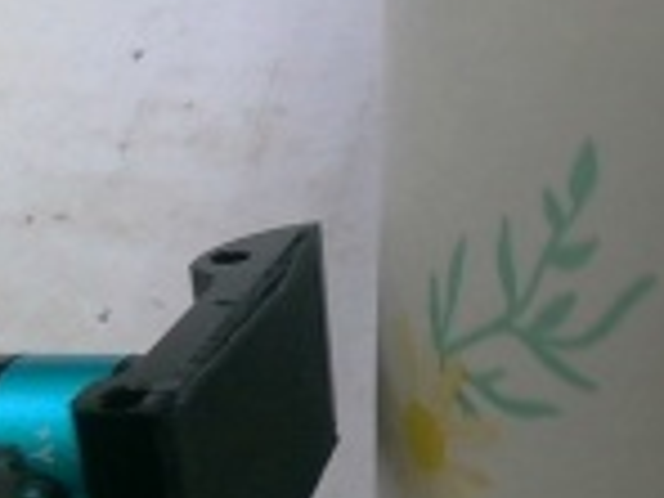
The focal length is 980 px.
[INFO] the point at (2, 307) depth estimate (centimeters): 21.6
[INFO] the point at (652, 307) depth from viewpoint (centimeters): 6.0
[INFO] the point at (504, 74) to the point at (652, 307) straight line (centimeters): 1.8
